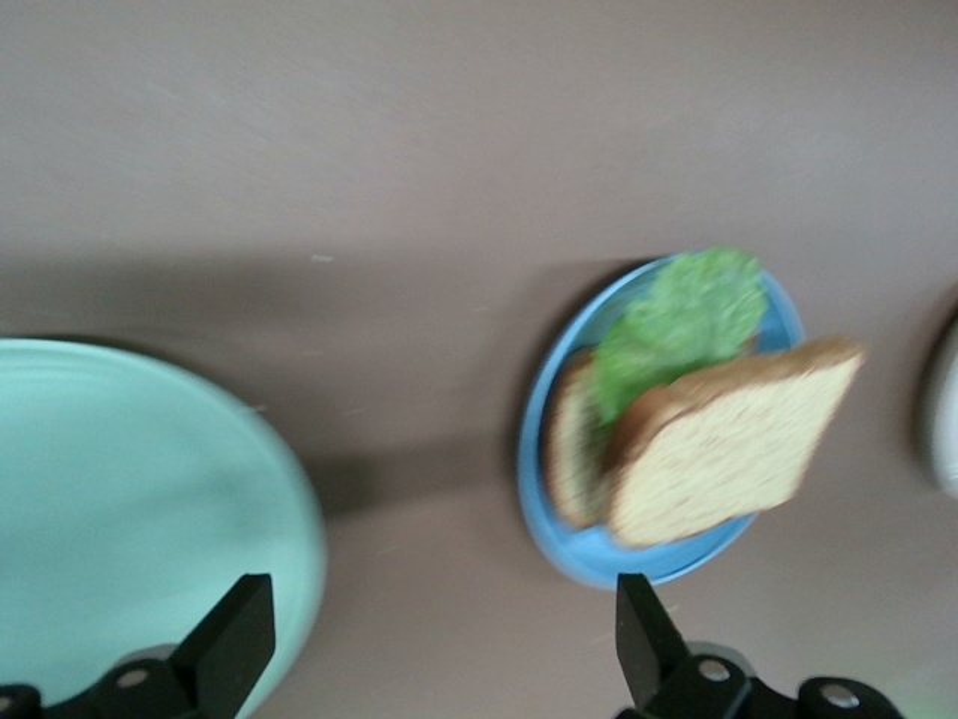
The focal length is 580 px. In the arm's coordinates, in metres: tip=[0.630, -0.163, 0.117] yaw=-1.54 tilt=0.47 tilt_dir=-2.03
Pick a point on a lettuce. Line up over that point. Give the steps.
Lettuce: pixel (683, 322)
Where the gripper would land: (353, 430)
Error right in the image ≈ 0.159 m
Error up in the image ≈ 0.041 m
Image right, in the arm's axes = (cos(yaw), sin(yaw)) = (cos(-1.54), sin(-1.54)) = (0.031, -1.000)
Image up, in the arm's axes = (-sin(yaw), cos(yaw)) = (1.000, 0.031)
Move = error right × image right + error up × image up = 0.159 × (0.031, -1.000) + 0.041 × (1.000, 0.031) = (0.046, -0.158) m
Target = tip + move = (0.630, -0.163) + (0.046, -0.158) = (0.676, -0.321) m
Distance to move = √(0.046² + (-0.158)²) = 0.165 m
Already lined up (within 0.02 m)? 0.165 ≥ 0.02, so no
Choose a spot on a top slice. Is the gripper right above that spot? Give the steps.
Top slice: pixel (725, 444)
Where the gripper would land: (353, 430)
Error right in the image ≈ 0.162 m
Error up in the image ≈ -0.012 m
Image right, in the arm's axes = (cos(yaw), sin(yaw)) = (cos(-1.54), sin(-1.54)) = (0.031, -1.000)
Image up, in the arm's axes = (-sin(yaw), cos(yaw)) = (1.000, 0.031)
Move = error right × image right + error up × image up = 0.162 × (0.031, -1.000) + (-0.012) × (1.000, 0.031) = (-0.007, -0.162) m
Target = tip + move = (0.630, -0.163) + (-0.007, -0.162) = (0.623, -0.325) m
Distance to move = √((-0.007)² + (-0.162)²) = 0.162 m
Lined up (within 0.02 m)? 0.162 ≥ 0.02, so no
